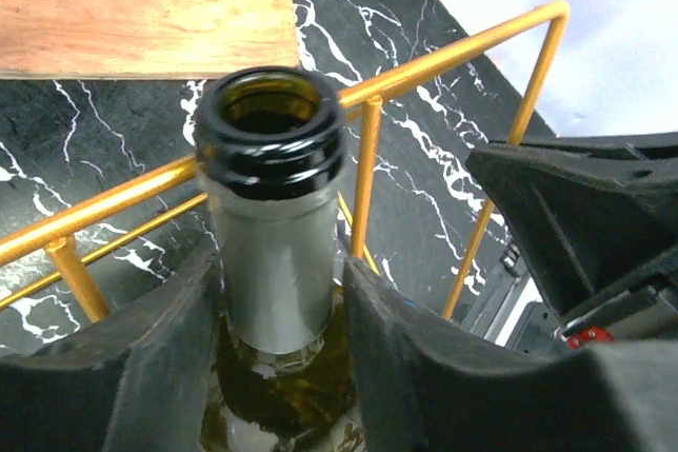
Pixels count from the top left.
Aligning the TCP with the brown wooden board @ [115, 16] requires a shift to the left.
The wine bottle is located 3 in from the end effector's fingertips.
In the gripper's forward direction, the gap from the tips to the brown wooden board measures 8 in.
